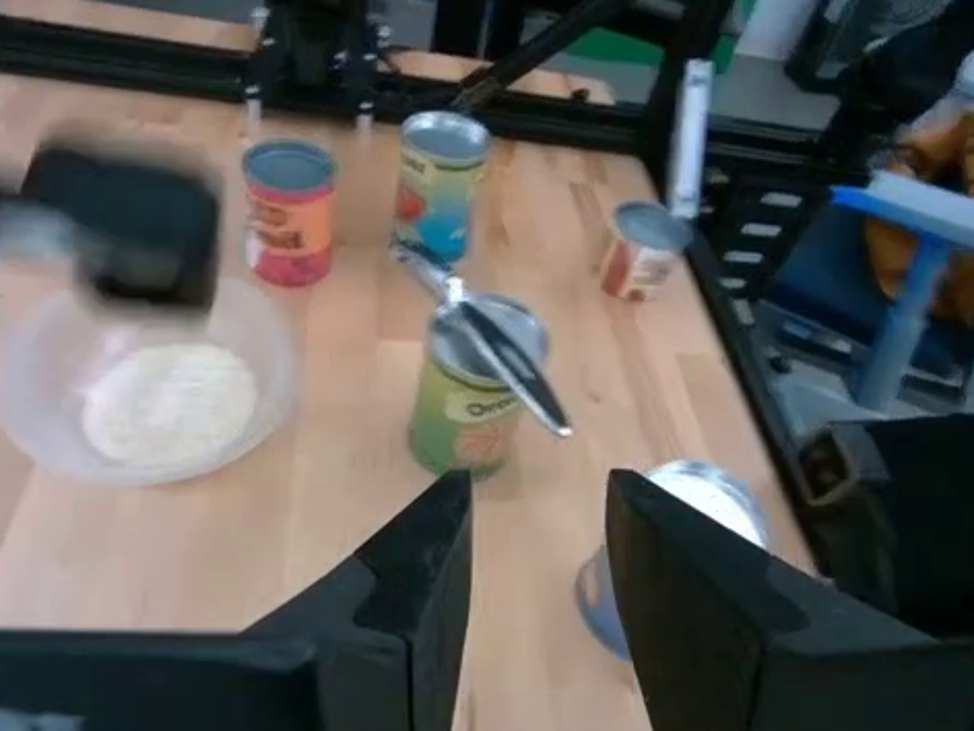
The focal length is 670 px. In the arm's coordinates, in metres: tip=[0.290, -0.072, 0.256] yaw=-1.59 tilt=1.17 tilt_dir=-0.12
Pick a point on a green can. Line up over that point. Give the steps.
Green can: at (465, 405)
Where the gripper would land: below the image
Gap right in the image ≈ 0.021 m
Gap up in the image ≈ 0.186 m
Image right, in the arm's axes = (cos(yaw), sin(yaw)) = (cos(-1.59), sin(-1.59)) = (-0.019, -1.000)
Image up, in the arm's axes = (-sin(yaw), cos(yaw)) = (1.000, -0.019)
Move = gap right × image right + gap up × image up = 0.021 × (-0.019, -1.000) + 0.186 × (1.000, -0.019) = (0.186, -0.025) m
New position = tip + move = (0.290, -0.072) + (0.186, -0.025) = (0.476, -0.097) m
Length of the move = √(0.186² + (-0.025)²) = 0.188 m
Already lined up (within 0.02 m)? 0.188 ≥ 0.02, so no
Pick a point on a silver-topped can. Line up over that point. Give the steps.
Silver-topped can: at (700, 484)
Where the gripper would land: below the image
Gap right in the image ≈ 0.137 m
Gap up in the image ≈ 0.138 m
Image right, in the arm's axes = (cos(yaw), sin(yaw)) = (cos(-1.59), sin(-1.59)) = (-0.019, -1.000)
Image up, in the arm's axes = (-sin(yaw), cos(yaw)) = (1.000, -0.019)
Move = gap right × image right + gap up × image up = 0.137 × (-0.019, -1.000) + 0.138 × (1.000, -0.019) = (0.135, -0.140) m
New position = tip + move = (0.290, -0.072) + (0.135, -0.140) = (0.425, -0.212) m
Length of the move = √(0.135² + (-0.140)²) = 0.194 m
Already lined up (within 0.02 m)? 0.194 ≥ 0.02, so no
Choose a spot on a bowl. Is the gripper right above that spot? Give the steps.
Bowl: at (77, 337)
Where the gripper would land: below the image
Gap right in the image ≈ -0.206 m
Gap up in the image ≈ 0.237 m
Image right, in the arm's axes = (cos(yaw), sin(yaw)) = (cos(-1.59), sin(-1.59)) = (-0.019, -1.000)
Image up, in the arm's axes = (-sin(yaw), cos(yaw)) = (1.000, -0.019)
Move = gap right × image right + gap up × image up = -0.206 × (-0.019, -1.000) + 0.237 × (1.000, -0.019) = (0.241, 0.201) m
New position = tip + move = (0.290, -0.072) + (0.241, 0.201) = (0.531, 0.129) m
Length of the move = √(0.241² + 0.201²) = 0.314 m
Lined up (within 0.02 m)? 0.314 ≥ 0.02, so no
